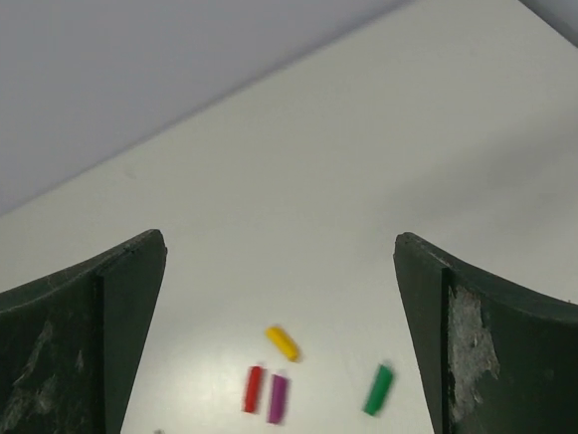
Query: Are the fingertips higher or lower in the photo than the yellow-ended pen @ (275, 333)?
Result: The fingertips are higher in the photo.
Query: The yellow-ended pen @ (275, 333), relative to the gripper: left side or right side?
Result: That's left.
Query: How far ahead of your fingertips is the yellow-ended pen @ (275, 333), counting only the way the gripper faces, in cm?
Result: I'd say 5.9 centimeters.
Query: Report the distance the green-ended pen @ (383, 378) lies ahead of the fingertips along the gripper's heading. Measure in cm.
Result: About 0.8 centimeters.
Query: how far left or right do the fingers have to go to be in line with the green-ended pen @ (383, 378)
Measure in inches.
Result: Around 3.2 inches right.
